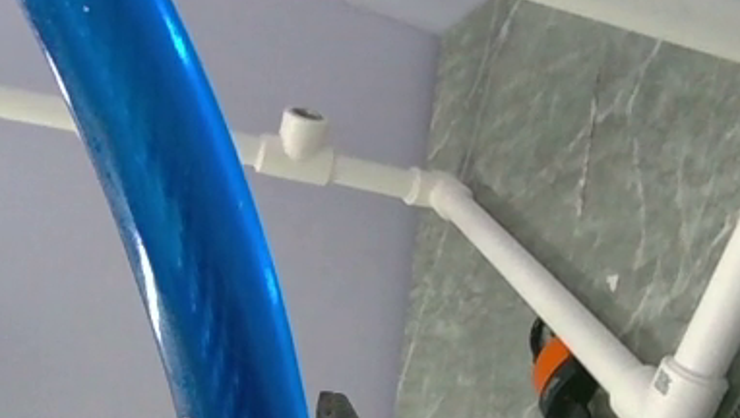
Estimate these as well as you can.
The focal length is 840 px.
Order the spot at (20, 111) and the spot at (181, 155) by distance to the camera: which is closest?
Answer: The spot at (181, 155).
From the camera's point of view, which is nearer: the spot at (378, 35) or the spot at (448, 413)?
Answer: The spot at (448, 413).
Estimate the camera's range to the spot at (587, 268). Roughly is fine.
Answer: 22 inches.
